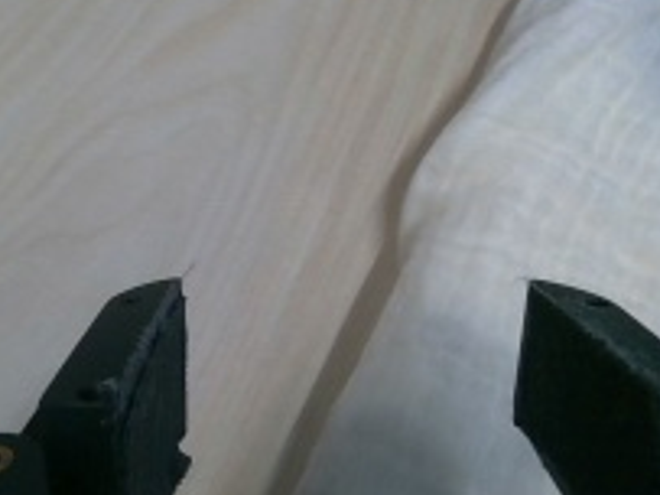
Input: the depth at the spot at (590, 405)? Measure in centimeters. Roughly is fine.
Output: approx. 8 centimeters
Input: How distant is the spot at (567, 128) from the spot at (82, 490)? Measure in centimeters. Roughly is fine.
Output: approx. 16 centimeters
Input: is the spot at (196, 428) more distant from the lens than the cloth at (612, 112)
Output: no
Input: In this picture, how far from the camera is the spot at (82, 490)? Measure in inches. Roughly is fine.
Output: approx. 3 inches
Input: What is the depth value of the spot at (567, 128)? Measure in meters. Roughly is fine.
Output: approx. 0.19 meters
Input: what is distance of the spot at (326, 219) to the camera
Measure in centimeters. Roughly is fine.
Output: approx. 16 centimeters
